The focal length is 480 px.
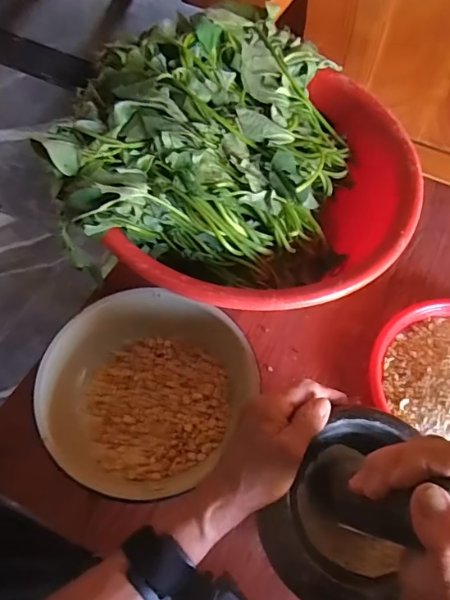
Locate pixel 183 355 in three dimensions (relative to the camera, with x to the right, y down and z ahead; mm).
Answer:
(-42, 56, 477)

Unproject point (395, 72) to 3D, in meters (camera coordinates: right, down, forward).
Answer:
(0.277, -0.370, 0.772)

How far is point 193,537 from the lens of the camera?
319 millimetres

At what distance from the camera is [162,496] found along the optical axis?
1.233 feet

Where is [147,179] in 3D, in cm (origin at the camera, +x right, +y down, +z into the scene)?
(-7.1, -11.1, 43.9)

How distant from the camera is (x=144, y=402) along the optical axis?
45.7 cm

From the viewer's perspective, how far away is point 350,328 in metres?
0.529

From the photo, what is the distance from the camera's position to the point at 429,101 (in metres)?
0.796

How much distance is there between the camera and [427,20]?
26.54 inches

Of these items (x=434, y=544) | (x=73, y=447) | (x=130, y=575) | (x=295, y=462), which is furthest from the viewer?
(x=73, y=447)

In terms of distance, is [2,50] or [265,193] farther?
[2,50]

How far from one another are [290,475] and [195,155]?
291 millimetres

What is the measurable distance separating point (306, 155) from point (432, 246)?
21.3cm

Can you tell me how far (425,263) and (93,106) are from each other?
415mm

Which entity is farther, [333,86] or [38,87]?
[38,87]

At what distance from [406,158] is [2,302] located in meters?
0.823

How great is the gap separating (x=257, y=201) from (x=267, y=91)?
0.455 ft

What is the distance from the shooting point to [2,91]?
4.051 feet

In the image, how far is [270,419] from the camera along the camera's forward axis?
34.7 cm

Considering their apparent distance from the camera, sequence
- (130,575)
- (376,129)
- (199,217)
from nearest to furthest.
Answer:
1. (130,575)
2. (199,217)
3. (376,129)

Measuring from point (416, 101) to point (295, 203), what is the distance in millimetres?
481

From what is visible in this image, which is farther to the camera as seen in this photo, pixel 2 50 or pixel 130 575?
pixel 2 50

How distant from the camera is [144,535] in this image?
32.6 centimetres
